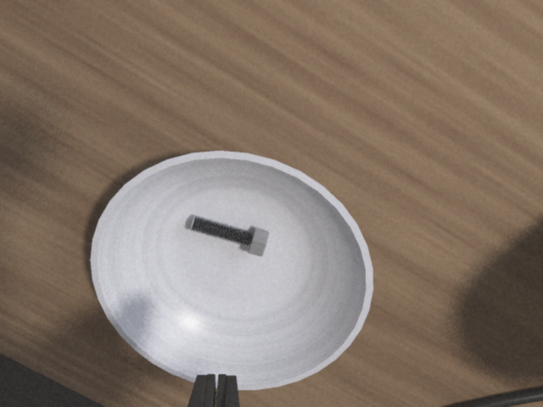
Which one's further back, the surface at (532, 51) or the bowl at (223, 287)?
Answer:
The bowl at (223, 287) is more distant.
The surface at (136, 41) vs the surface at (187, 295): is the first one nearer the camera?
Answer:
Yes.
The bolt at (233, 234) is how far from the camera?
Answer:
About 237 mm.
